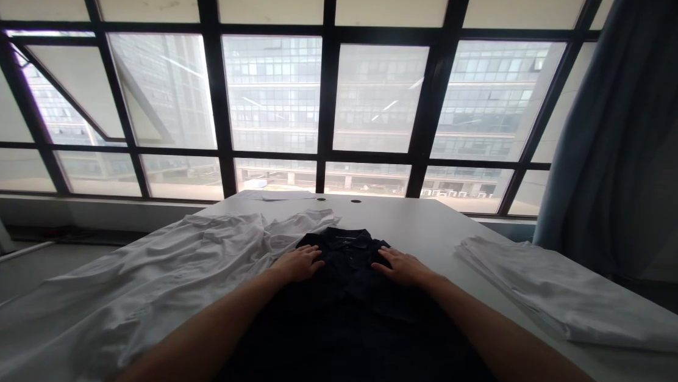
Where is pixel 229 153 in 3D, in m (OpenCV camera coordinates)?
(-0.932, -0.425, 1.587)

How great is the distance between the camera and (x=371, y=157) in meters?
1.596

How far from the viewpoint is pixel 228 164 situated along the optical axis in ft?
5.473

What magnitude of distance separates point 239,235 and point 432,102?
5.646 ft

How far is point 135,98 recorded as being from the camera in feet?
5.342

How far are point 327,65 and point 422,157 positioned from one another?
1.175m

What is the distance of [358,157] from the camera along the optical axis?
157.3 centimetres

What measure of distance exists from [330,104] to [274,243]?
139.2 cm

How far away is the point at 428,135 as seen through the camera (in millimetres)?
1622

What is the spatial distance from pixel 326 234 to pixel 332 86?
1.452m

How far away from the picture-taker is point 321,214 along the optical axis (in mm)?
818

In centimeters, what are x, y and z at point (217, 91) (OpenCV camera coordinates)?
(-90.2, -98.6, 137.2)

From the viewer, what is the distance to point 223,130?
4.900 ft

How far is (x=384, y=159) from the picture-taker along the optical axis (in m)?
1.616

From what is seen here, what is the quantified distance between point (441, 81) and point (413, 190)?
1.131 m

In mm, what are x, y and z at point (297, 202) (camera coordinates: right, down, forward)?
(-235, 87, 1083)

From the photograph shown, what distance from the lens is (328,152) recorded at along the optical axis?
152.1cm
